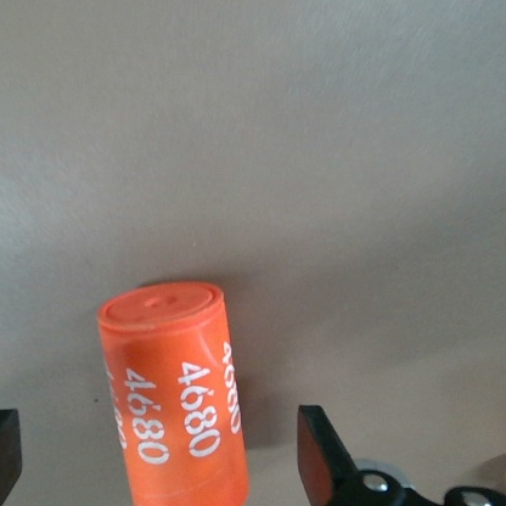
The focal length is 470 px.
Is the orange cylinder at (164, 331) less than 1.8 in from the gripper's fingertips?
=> Yes
